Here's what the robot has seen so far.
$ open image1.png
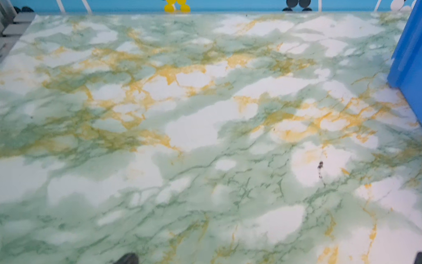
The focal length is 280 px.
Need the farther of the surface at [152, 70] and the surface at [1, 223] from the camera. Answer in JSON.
{"answer": "surface at [152, 70]"}
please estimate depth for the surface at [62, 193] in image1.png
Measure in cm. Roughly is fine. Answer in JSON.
{"answer_cm": 25}
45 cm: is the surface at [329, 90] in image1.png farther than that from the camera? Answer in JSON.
{"answer": false}
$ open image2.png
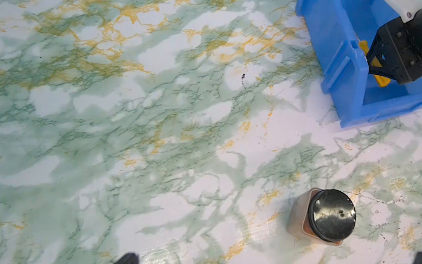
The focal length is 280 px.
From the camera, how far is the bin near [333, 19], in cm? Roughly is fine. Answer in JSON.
{"answer_cm": 32}
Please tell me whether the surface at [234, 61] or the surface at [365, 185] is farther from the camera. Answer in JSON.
{"answer": "surface at [234, 61]"}
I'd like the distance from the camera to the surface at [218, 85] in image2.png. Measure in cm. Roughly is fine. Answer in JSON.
{"answer_cm": 40}
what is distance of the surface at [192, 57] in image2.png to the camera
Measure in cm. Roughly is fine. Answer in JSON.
{"answer_cm": 41}
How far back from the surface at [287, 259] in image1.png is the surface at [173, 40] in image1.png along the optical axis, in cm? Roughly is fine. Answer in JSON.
{"answer_cm": 17}
